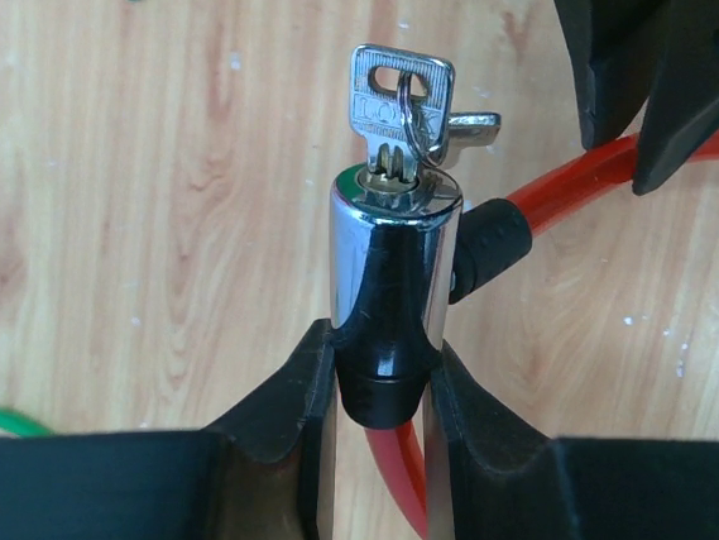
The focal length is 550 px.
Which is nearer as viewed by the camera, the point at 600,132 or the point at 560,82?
the point at 600,132

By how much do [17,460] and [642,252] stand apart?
0.211 metres

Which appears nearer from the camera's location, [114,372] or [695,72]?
[695,72]

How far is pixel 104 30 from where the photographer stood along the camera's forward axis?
0.342 metres

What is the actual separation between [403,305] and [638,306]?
5.51 inches

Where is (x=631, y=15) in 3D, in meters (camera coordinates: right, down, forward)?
(0.059, -0.055, 0.114)

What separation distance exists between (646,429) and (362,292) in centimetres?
15.9

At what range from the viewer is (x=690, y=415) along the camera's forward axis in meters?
0.195

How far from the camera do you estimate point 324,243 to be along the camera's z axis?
0.271 meters

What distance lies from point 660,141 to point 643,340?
4.27 inches

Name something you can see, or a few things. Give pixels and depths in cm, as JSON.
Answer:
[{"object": "key", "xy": [401, 100], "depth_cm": 9.2}, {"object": "lock cylinder", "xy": [391, 264], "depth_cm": 9.7}]

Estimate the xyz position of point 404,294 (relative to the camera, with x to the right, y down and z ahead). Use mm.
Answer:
(9, 4, 101)

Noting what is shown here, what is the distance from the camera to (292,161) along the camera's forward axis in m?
0.278

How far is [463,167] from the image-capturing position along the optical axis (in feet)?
0.767

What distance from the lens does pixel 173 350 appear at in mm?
327

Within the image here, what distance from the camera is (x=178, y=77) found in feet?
1.028

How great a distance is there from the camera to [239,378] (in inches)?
11.94

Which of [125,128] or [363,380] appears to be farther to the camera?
[125,128]
